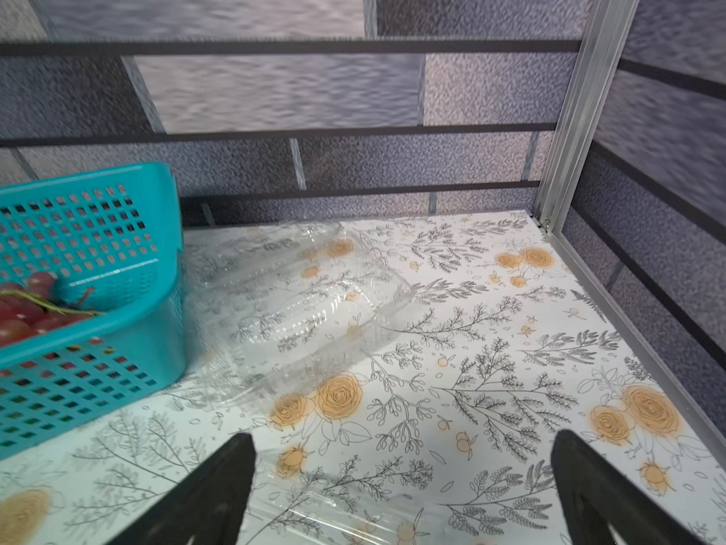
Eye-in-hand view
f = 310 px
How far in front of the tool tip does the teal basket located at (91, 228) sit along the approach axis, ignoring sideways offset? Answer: About 10.6 in, forward only.
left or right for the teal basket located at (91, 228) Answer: left
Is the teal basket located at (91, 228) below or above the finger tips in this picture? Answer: In the picture, the teal basket located at (91, 228) is above the finger tips.
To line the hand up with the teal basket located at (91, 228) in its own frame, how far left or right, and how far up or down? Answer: You'd move 14.1 in left and 0.9 in down.
